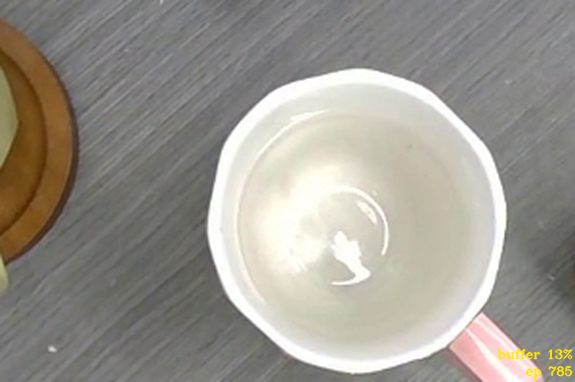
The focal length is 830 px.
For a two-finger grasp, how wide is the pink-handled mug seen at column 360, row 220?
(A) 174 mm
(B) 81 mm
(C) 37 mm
(B) 81 mm
